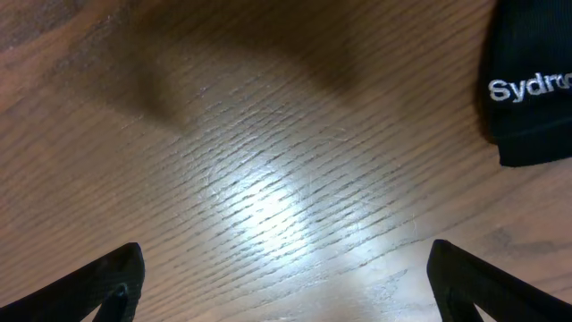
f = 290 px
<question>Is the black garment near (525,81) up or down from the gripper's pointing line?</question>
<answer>For pointing at the black garment near (525,81), the required vertical shift in the tool frame is up.</answer>
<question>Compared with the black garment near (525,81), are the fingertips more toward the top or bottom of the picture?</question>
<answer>The fingertips are nearer the bottom of the picture than the black garment near (525,81).</answer>
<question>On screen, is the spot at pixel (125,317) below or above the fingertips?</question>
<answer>In the image, the spot at pixel (125,317) is below the fingertips.</answer>
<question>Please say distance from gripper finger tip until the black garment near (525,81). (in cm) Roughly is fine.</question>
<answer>The distance separating the black garment near (525,81) from the fingertips is 12 cm.</answer>
